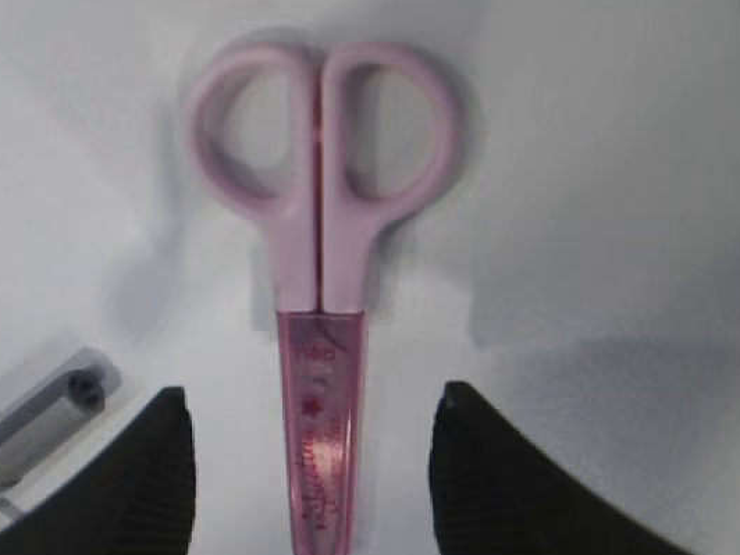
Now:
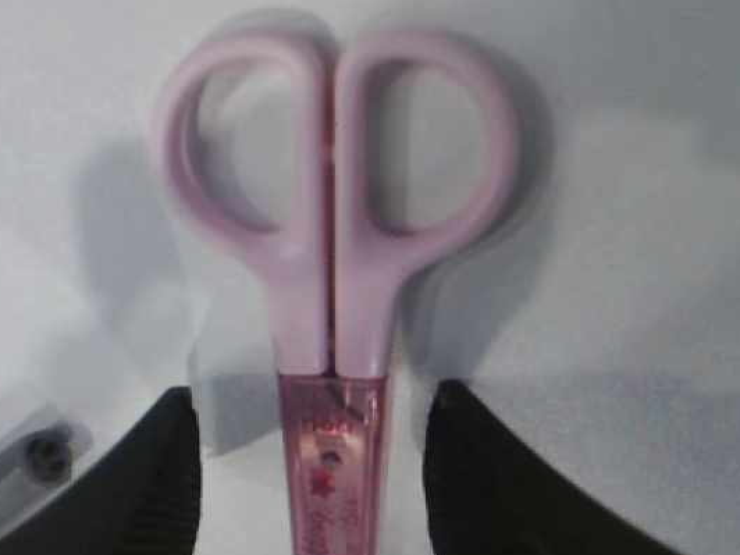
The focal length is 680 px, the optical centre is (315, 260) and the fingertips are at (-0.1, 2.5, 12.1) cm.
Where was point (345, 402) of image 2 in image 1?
[330, 334]
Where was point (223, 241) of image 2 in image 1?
[234, 206]
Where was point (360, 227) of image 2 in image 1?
[342, 193]
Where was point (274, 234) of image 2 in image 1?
[274, 199]
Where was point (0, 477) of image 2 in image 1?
[46, 406]
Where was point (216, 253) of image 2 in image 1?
[227, 217]
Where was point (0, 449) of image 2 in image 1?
[44, 386]
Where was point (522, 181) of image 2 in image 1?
[460, 157]
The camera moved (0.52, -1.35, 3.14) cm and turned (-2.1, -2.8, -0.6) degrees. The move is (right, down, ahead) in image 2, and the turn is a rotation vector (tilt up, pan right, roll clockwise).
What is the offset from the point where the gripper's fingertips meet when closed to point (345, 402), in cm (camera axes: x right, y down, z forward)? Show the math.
In image 1: (330, 334)
Lens distortion: small
Without the rotation = (330, 334) rotated by (2.1, 2.8, 0.6) degrees = (363, 309)
Parallax in y = 309 - 402 = -93 px
Pixels from centre = 309 - 260 = 49 px
Depth = (focal length * move down - pixels from centre * move ahead) / parallax = (680 * (-1.35) - 49 * 3.14) / (-93) = (-918 - 153.86) / (-93) = -1071.86 / (-93) = 11.5 cm
Right of the camera = (x - centre x) * depth / focal length = (345 - 315) * 11.5 / 680 = 0.5 cm
Down from the camera = (y - centre y) * depth / focal length = (402 - 260) * 11.5 / 680 = 2.4 cm
Offset = (right, down, depth) - fingertips = (0.5, 2.4, 11.5) - (-0.1, 2.5, 12.1) = (0.6, -0.1, -0.6) cm
Would closing now pinch that exact spot? yes
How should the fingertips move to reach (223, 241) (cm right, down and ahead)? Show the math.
In image 1: (234, 206)
Lens distortion: small
Without the rotation = (234, 206) rotated by (2.1, 2.8, 0.6) degrees = (268, 180)
Parallax in y = 180 - 241 = -61 px
Pixels from centre = 180 - 260 = -80 px
Depth = (focal length * move down - pixels from centre * move ahead) / parallax = (680 * (-1.35) - (-80) * 3.14) / (-61) = (-918 - (-251.2)) / (-61) = -666.8 / (-61) = 10.9 cm
Right of the camera = (x - centre x) * depth / focal length = (223 - 315) * 10.9 / 680 = -1.5 cm
Down from the camera = (y - centre y) * depth / focal length = (241 - 260) * 10.9 / 680 = -0.3 cm
Offset = (right, down, depth) - fingertips = (-1.5, -0.3, 10.9) - (-0.1, 2.5, 12.1) = (-1.4, -2.8, -1.2) cm
Would closing now pinch that exact spot? no
